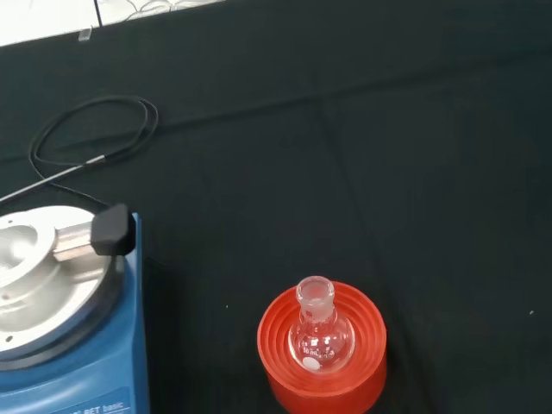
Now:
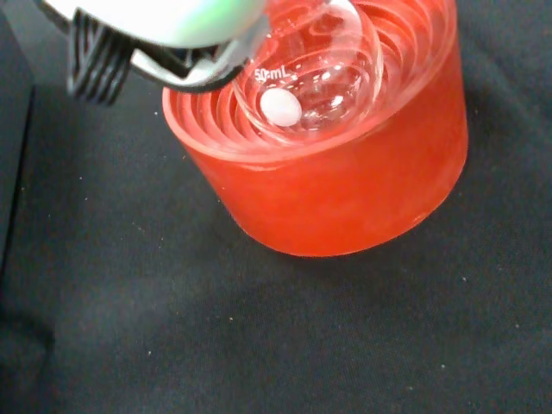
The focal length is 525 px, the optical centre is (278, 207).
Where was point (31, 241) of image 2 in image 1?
[157, 378]
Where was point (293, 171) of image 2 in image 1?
[315, 400]
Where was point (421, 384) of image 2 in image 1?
out of view
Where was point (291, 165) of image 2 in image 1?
[314, 398]
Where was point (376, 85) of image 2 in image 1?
[351, 360]
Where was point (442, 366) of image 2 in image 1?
out of view
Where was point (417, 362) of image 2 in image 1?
out of view
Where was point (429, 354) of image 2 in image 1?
out of view
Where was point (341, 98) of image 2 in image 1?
[335, 362]
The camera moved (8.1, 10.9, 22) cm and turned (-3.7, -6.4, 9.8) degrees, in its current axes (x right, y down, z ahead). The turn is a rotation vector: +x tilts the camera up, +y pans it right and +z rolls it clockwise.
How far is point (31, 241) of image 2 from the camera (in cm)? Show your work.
Same point in image 1: (157, 378)
Lens distortion: small
Corrected for the turn = (157, 378) rotated by (3.7, 6.4, -9.8) degrees = (246, 351)
Shift in x = 246 - 31 = 215 px
Pixels from centre = 246 - 278 = -32 px
Depth = (focal length * move right - pixels from centre * move ahead) / shift = (525 * 8.1 - (-32) * 22) / 215 = (4252.5 - (-704)) / 215 = 4956.5 / 215 = 23.1 cm
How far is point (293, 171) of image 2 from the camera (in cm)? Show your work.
Same point in image 1: (315, 400)
Lens distortion: small
Corrected for the turn = (315, 400) rotated by (3.7, 6.4, -9.8) degrees = (403, 351)
Shift in y = 351 - 171 = 180 px
Pixels from centre = 351 - 207 = 144 px
Depth = (focal length * move down - pixels from centre * move ahead) / shift = (525 * 10.9 - 144 * 22) / 180 = (5722.5 - 3168) / 180 = 2554.5 / 180 = 14.2 cm
